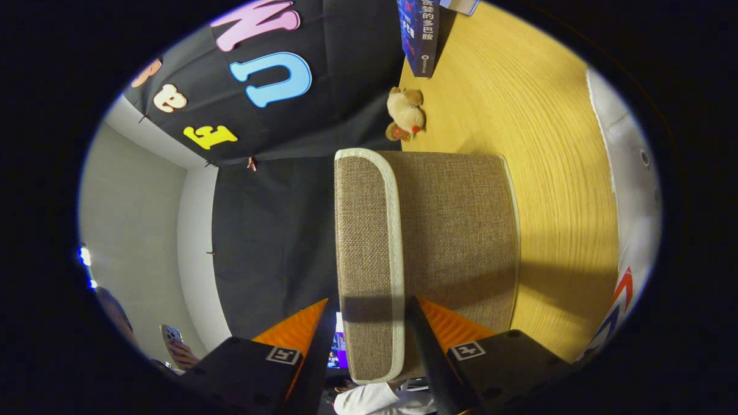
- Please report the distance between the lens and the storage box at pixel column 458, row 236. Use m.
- 0.145 m
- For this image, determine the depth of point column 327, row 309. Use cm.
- 11.6 cm
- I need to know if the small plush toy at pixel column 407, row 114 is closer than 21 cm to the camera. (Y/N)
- N
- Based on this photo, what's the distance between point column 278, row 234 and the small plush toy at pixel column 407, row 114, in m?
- 1.033 m
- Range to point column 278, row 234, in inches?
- 43.7 in
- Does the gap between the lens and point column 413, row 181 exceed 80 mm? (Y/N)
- Y
